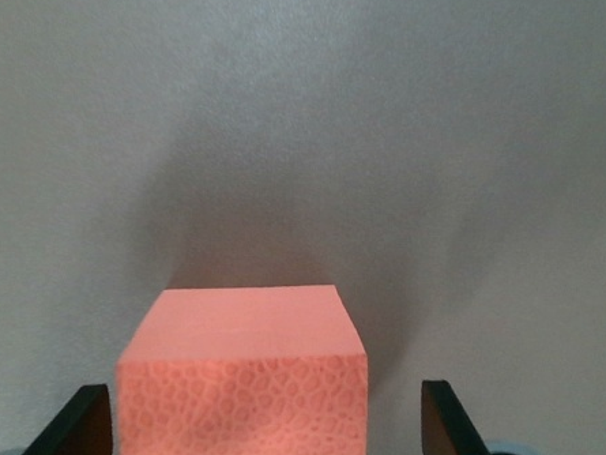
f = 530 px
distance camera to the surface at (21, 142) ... 0.17 metres.
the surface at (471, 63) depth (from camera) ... 0.18 metres.
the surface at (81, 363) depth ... 0.19 metres.
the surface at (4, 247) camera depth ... 0.18 metres.
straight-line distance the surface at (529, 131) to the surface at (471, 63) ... 0.03 metres.
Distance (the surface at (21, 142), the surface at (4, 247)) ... 0.04 metres.
